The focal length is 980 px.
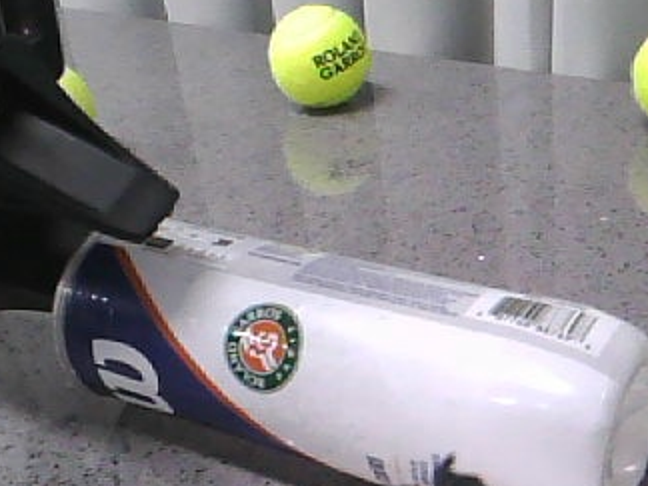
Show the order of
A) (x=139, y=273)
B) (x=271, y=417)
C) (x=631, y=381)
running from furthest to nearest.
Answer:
(x=139, y=273)
(x=271, y=417)
(x=631, y=381)

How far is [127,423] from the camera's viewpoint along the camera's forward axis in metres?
0.395

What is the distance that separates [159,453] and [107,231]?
3.72 inches

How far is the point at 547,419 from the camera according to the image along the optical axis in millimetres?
272

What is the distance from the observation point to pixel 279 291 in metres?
0.330

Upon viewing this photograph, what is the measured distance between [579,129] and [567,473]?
38.4 cm

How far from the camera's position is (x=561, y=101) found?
0.660 meters

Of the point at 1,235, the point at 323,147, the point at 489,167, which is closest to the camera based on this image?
the point at 1,235

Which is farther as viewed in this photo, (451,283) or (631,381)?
(451,283)

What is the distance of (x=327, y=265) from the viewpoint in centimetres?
33.9

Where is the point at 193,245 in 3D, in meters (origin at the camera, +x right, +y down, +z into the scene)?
(-0.047, 0.001, 0.359)

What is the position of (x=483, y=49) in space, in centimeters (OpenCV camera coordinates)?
(12.3, -15.0, 76.1)

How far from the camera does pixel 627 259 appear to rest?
1.531 ft

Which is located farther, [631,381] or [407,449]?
[407,449]

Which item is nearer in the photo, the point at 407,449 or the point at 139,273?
the point at 407,449

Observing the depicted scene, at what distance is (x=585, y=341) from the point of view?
28.3 cm

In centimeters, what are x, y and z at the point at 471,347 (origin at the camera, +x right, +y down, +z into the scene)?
(4.4, 3.1, 29.1)

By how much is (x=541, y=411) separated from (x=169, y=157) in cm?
40.8

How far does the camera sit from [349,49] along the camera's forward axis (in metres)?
0.659

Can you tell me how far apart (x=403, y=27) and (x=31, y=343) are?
43.0 centimetres

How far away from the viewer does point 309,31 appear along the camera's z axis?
65.4cm

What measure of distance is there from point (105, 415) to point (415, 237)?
187 mm

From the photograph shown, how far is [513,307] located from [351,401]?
0.192 ft
